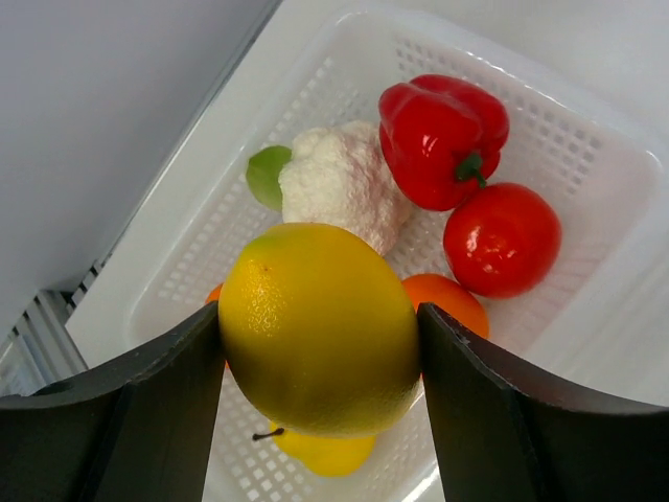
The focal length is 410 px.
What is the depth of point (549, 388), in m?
0.076
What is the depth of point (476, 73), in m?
0.258
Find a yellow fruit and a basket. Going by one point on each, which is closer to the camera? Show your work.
Yellow fruit: pixel (319, 326), depth ≈ 11.4 cm
Basket: pixel (579, 154), depth ≈ 24.4 cm
Comparison: 11.4 < 24.4
Closer to the camera: yellow fruit
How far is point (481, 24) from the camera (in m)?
0.367
